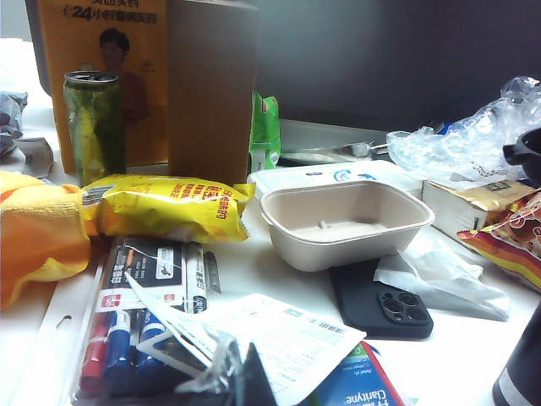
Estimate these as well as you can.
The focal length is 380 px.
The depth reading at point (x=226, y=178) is 18 inches.
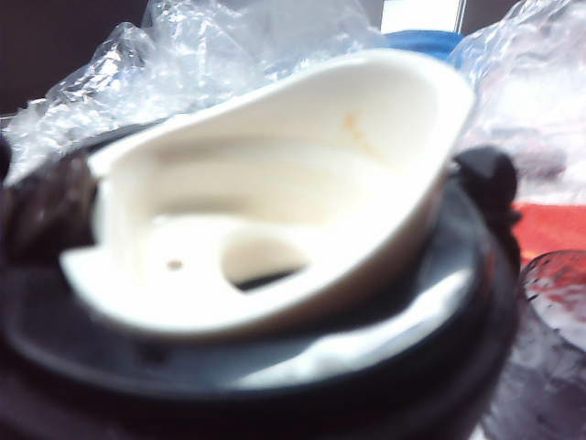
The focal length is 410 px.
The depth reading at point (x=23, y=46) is 18 inches.
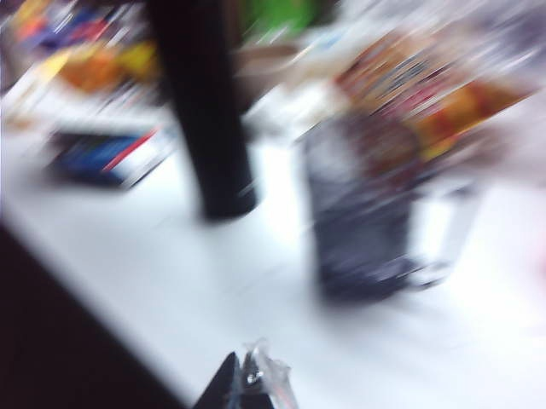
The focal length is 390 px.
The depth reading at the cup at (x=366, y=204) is 8 inches.
